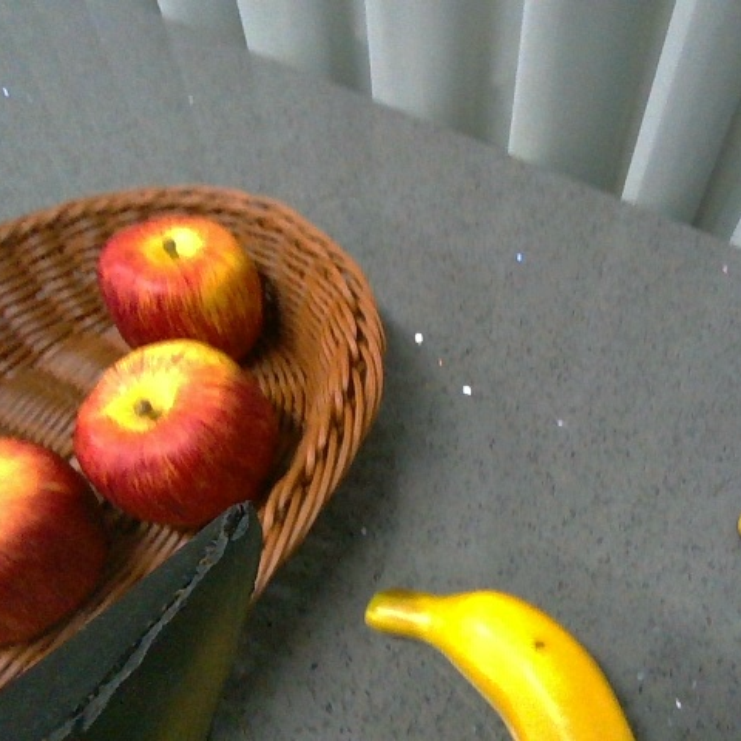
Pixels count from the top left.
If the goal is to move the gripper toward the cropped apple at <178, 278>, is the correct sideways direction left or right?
left

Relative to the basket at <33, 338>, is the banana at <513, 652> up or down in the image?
down

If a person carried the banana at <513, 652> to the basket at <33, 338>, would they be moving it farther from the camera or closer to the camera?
farther

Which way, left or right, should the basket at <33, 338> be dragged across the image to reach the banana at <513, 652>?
right

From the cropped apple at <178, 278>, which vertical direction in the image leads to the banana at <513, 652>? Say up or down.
down

